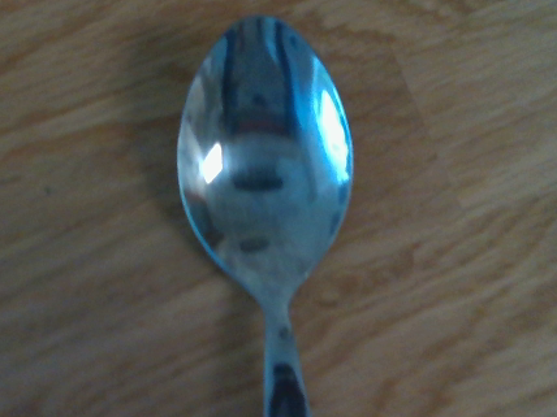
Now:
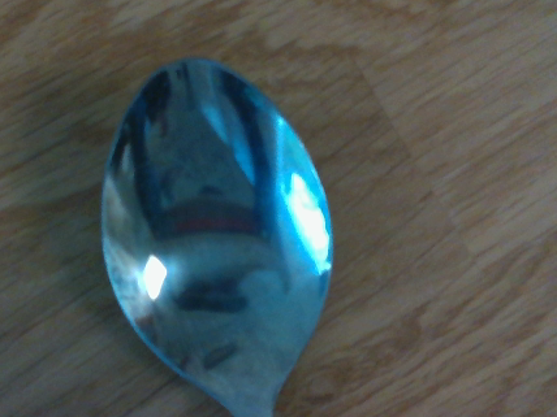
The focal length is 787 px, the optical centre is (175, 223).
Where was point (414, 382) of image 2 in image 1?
[402, 299]
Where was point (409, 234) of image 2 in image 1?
[415, 186]
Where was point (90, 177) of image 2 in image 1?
[173, 107]
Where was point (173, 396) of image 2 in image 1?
[214, 283]
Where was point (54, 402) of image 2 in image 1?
[122, 273]
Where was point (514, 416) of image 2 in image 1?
[476, 335]
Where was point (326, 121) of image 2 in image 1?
[363, 90]
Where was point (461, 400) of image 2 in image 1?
[436, 318]
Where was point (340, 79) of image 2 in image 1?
[379, 60]
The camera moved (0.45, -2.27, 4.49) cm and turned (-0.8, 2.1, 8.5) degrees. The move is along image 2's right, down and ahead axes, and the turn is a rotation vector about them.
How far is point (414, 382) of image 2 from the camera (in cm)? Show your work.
Match in image 1: (402, 299)
Lens distortion: small
Without the rotation = (402, 299) rotated by (0.8, -2.1, -8.5) degrees = (379, 255)
Parallax in y = 255 - 382 = -127 px
Pixels from centre = 255 - 223 = 32 px
Depth = (focal length · move down - pixels from centre · move ahead) / parallax = (787 · (-2.27) - 32 · 4.49) / (-127) = (-1786.49 - 143.68) / (-127) = -1930.17 / (-127) = 15.2 cm
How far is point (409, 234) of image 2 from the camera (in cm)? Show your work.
Match in image 1: (415, 186)
Lens distortion: small
Without the rotation = (415, 186) rotated by (0.8, -2.1, -8.5) degrees = (375, 143)
Parallax in y = 143 - 234 = -91 px
Pixels from centre = 143 - 223 = -80 px
Depth = (focal length · move down - pixels from centre · move ahead) / parallax = (787 · (-2.27) - (-80) · 4.49) / (-91) = (-1786.49 - (-359.2)) / (-91) = -1427.29 / (-91) = 15.7 cm
